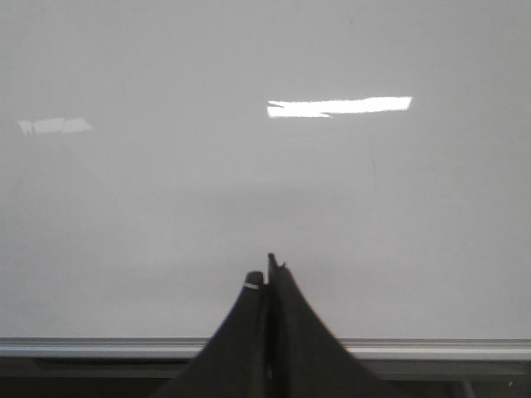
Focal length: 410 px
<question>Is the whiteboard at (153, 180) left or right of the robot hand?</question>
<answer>Left.</answer>
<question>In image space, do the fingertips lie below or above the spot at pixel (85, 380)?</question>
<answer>Above.</answer>
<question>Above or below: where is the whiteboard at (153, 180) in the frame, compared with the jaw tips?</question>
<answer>Above.</answer>
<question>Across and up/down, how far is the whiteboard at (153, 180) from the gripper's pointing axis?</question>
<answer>Left: 10.1 cm, then down: 4.9 cm.</answer>
